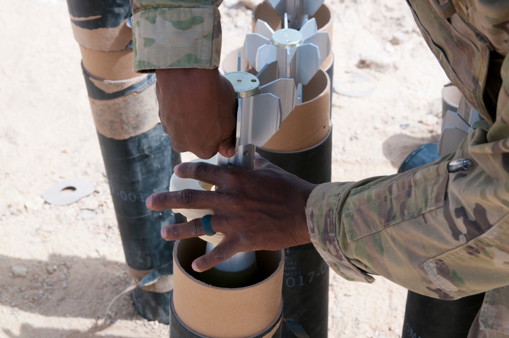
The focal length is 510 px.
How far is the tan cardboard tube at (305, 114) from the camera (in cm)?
185.4
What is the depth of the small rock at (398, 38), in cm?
592.2
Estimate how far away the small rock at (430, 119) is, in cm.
470.7
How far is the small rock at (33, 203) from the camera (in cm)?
354.1
